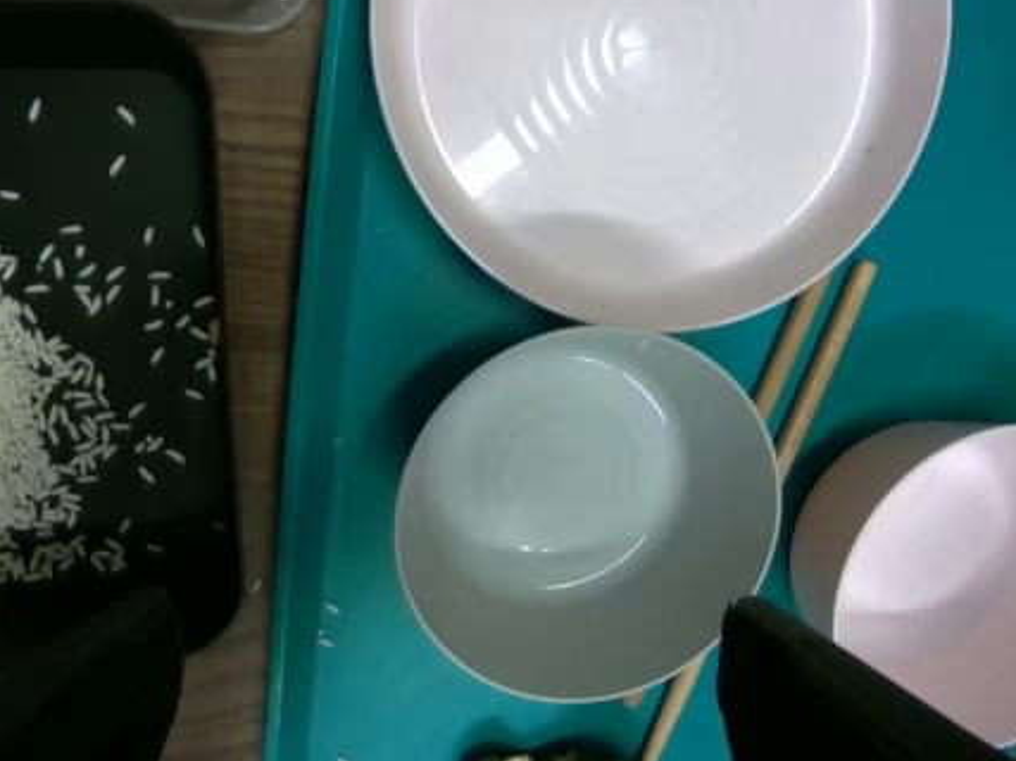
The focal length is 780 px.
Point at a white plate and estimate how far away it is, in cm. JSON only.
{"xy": [660, 82], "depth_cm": 25.4}
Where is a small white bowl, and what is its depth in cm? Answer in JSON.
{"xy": [586, 517], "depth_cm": 27.8}
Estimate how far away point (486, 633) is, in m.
0.25
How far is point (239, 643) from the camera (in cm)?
27.5
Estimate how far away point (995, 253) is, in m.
0.29
